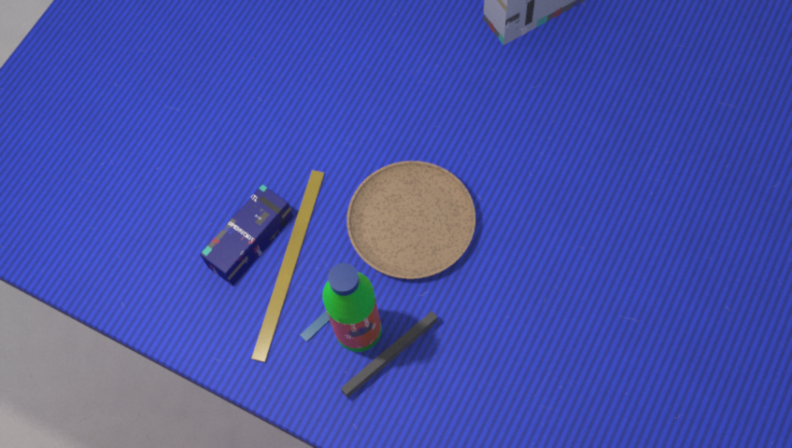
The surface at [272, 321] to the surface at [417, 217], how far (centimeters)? approx. 21.0 cm
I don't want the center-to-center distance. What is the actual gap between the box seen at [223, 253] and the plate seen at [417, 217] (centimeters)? approx. 6.7 cm
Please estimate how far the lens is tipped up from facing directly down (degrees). approx. 24 deg
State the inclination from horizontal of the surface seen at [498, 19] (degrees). approx. 90 deg
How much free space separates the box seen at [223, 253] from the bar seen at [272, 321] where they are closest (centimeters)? approx. 0.5 cm
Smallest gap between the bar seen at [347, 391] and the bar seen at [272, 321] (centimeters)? approx. 9.4 cm
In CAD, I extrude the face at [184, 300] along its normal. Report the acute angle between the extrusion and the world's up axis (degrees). approx. 0 deg
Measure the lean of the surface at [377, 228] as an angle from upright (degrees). approx. 90 deg
